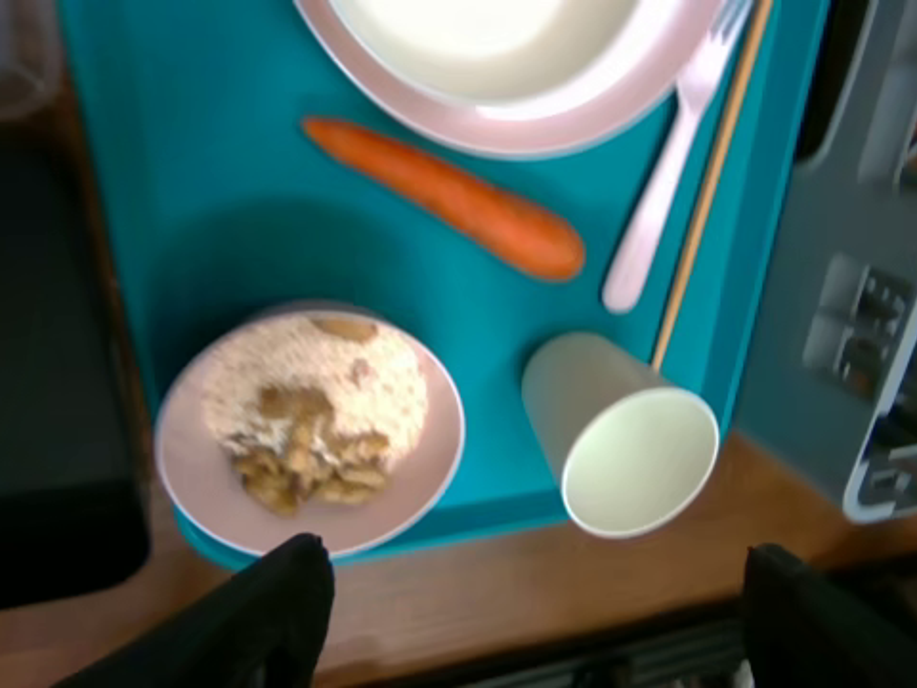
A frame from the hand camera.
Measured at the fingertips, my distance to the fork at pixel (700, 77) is twenty-six centimetres.
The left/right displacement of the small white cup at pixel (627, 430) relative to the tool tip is four centimetres to the right.
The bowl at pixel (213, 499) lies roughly twenty-one centimetres from the fingertips.
